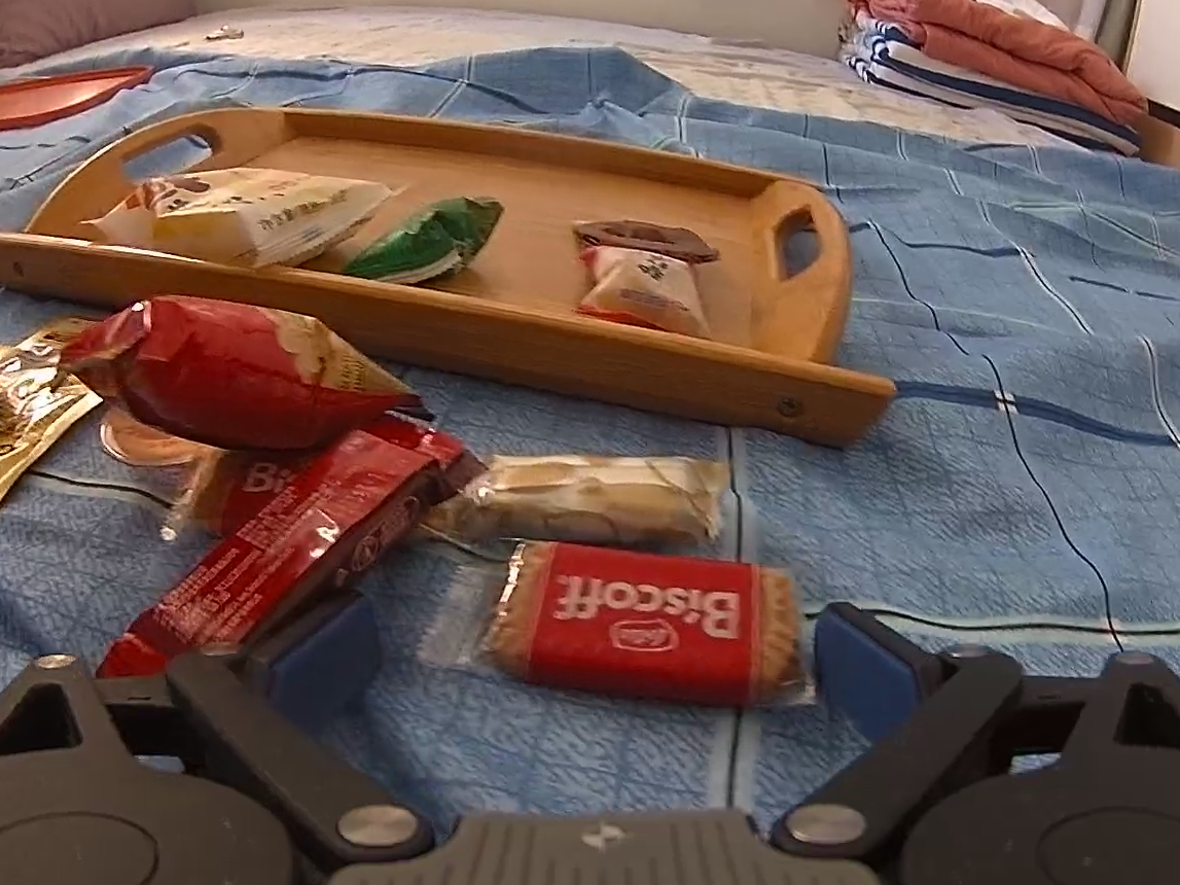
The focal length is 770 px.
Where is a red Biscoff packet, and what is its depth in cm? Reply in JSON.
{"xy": [582, 616], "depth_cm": 14.7}
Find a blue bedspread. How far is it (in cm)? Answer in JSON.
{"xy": [1119, 449], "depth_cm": 25.1}
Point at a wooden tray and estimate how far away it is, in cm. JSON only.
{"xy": [508, 323], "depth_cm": 23.1}
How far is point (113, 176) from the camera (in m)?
0.310
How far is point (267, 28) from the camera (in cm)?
111.3
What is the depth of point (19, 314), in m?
0.245
